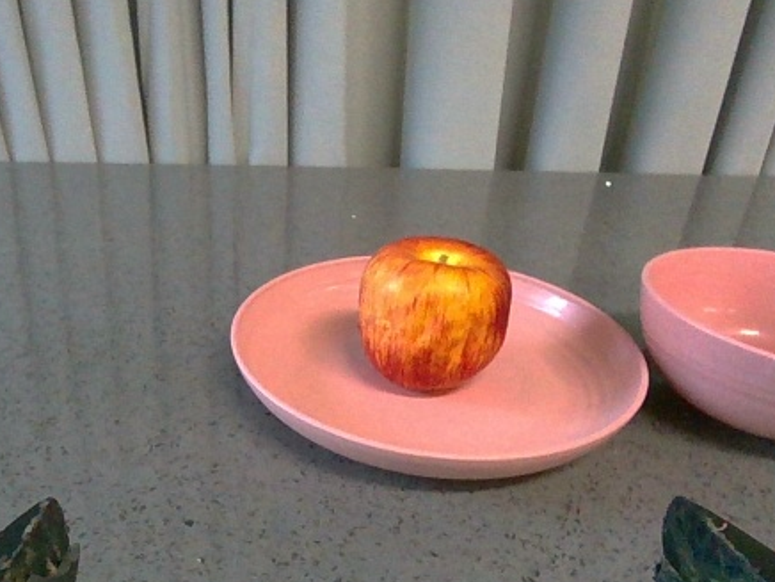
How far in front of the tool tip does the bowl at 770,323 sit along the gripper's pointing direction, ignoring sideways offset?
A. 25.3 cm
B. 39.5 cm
A
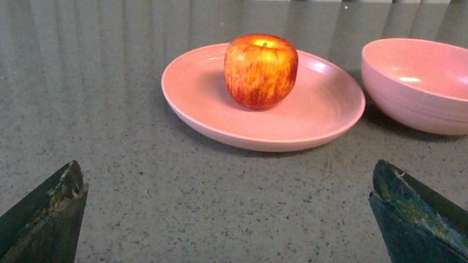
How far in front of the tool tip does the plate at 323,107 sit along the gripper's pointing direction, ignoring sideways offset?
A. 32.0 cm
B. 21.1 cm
B
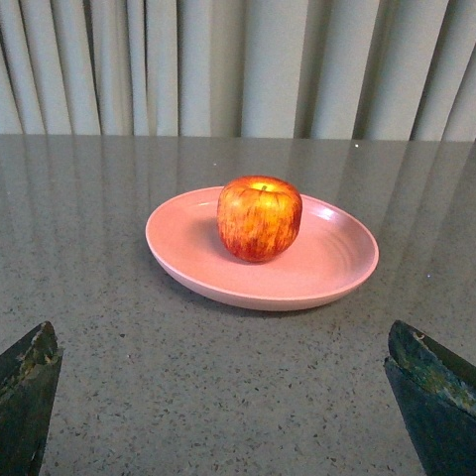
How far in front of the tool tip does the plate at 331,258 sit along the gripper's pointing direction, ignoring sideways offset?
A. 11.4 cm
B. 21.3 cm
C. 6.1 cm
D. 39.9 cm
B
